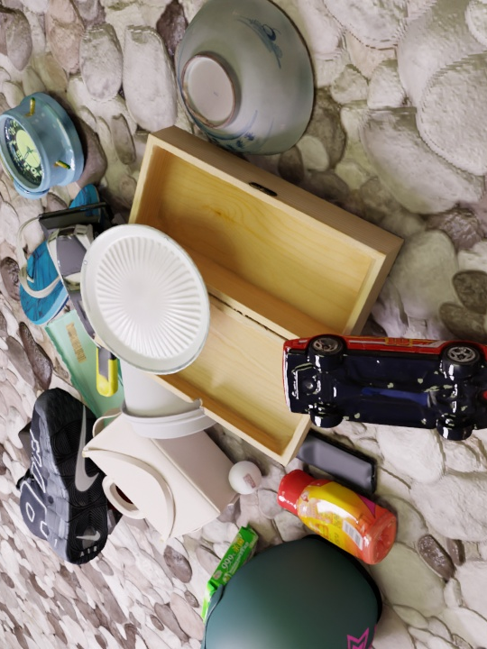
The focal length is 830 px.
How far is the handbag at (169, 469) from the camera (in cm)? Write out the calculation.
Opposite edges: (84, 456), (227, 457)
True size across the view ≈ 18.9 cm
Size in pixels = √((227 - 84)² + (457 - 456)²) = 143 px
Distance = focal length × true size / size in pixels = 830 × 18.9 / 143 = 109.7 cm
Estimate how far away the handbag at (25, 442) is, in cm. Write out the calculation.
Opposite edges: (18, 434), (114, 528)
True size across the view ≈ 21.4 cm
Size in pixels = √((114 - 18)² + (528 - 434)²) = 134 px
Distance = focal length × true size / size in pixels = 830 × 21.4 / 134 = 132.6 cm
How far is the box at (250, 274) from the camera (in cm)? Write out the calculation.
Opposite edges: (129, 209), (364, 326)
True size across the view ≈ 25.3 cm
Size in pixels = √((364 - 129)² + (326 - 209)²) = 263 px
Distance = focal length × true size / size in pixels = 830 × 25.3 / 263 = 79.8 cm
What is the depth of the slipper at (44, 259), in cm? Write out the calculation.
Opposite edges: (95, 186), (25, 315)
True size across the view ≈ 19.3 cm
Size in pixels = √((95 - 25)² + (315 - 186)²) = 147 px
Distance = focal length × true size / size in pixels = 830 × 19.3 / 147 = 109.0 cm
